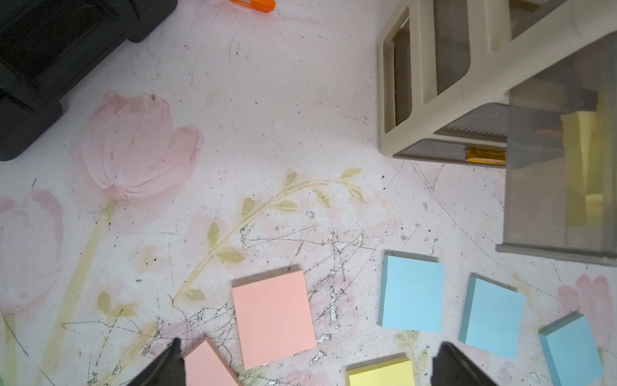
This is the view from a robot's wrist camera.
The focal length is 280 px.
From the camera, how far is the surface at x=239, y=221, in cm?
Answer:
It's about 29.9 cm away.
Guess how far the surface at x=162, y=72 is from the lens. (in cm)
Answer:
I'd estimate 30.5 cm.
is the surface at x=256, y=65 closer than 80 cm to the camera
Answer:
Yep
